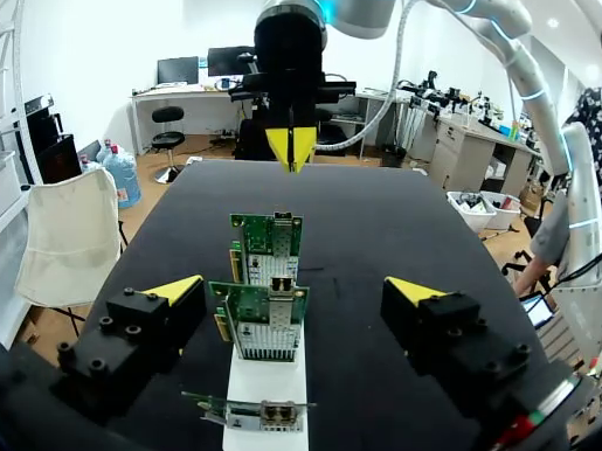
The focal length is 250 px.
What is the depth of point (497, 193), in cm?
177.8
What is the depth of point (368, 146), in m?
2.92
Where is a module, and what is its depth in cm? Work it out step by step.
Pixel: (264, 252)
Endpoints: (230, 249), (298, 249)
Apparent size = 298 − 230 = 68 px
True size ≈ 6.7 cm
Depth = focal length × true size ÷ apparent size = 250 × 6.7 ÷ 68 = 24.6 cm
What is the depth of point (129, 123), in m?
2.25
